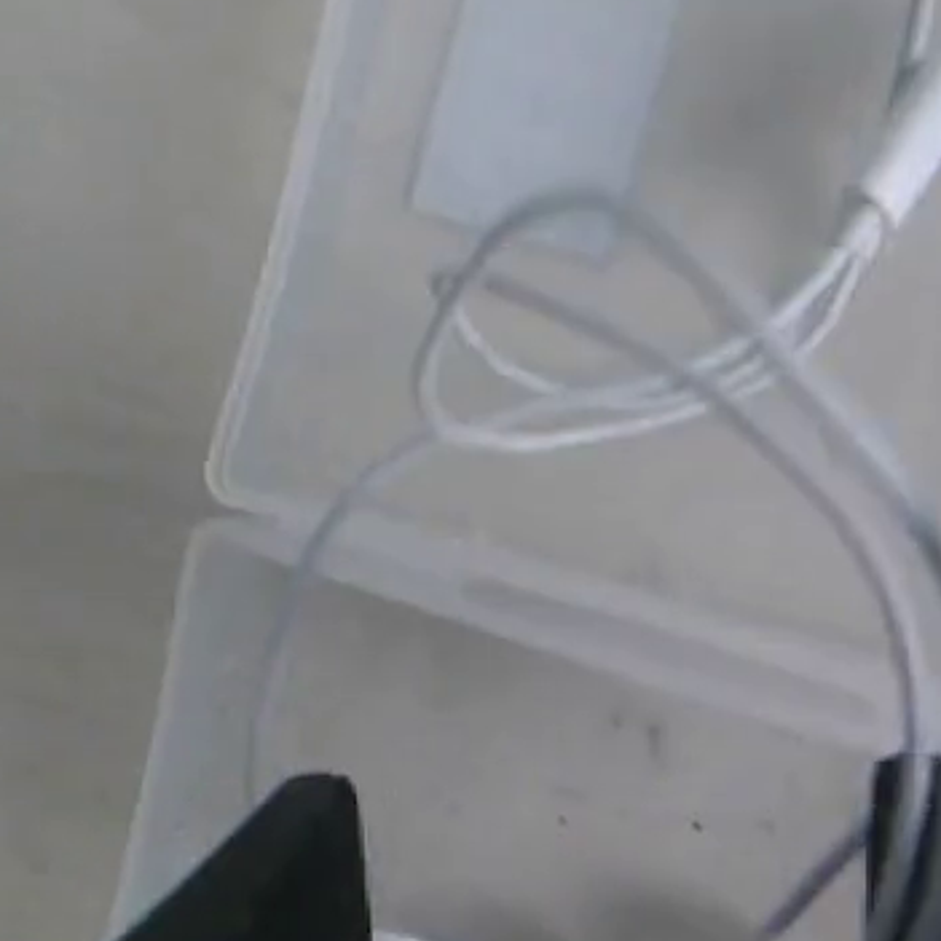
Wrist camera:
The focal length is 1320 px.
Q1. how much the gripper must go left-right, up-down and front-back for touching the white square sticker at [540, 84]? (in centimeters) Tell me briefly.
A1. The fingertips need to go 0.7 centimetres to the left, 6.5 centimetres up and 5.8 centimetres forward.

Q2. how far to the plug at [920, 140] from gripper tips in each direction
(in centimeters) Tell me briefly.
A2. Move the gripper 3.4 centimetres to the right, 5.9 centimetres up and 4.7 centimetres forward.

